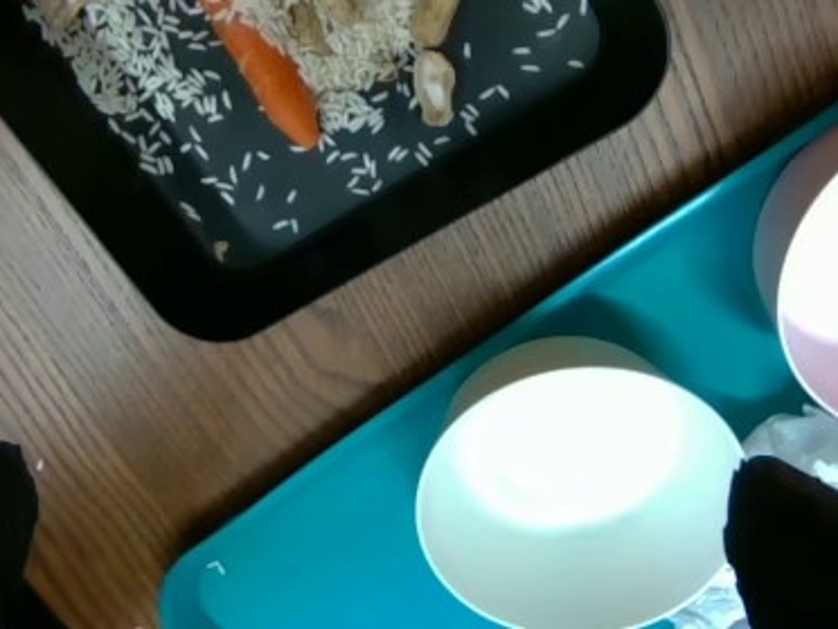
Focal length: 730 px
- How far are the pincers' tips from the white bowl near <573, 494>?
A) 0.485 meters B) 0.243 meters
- B
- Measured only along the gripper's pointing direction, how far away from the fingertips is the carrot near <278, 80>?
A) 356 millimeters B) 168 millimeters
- B
